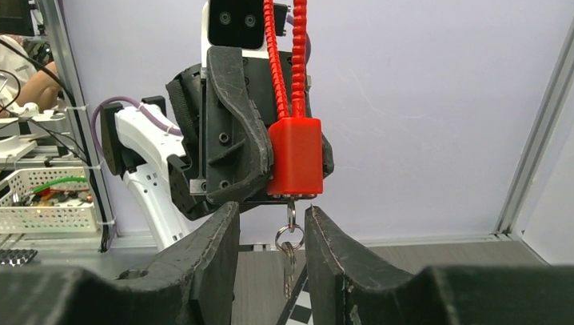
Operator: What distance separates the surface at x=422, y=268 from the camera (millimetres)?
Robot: Roughly 758 mm.
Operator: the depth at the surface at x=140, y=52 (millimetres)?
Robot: Roughly 660 mm.
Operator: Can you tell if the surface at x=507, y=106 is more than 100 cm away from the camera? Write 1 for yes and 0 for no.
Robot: 0
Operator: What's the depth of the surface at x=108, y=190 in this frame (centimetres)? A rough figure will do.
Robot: Roughly 78 cm.
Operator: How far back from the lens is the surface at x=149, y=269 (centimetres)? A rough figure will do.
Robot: Roughly 8 cm.
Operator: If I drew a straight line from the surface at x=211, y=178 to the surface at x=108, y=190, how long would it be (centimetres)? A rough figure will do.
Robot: Roughly 68 cm.
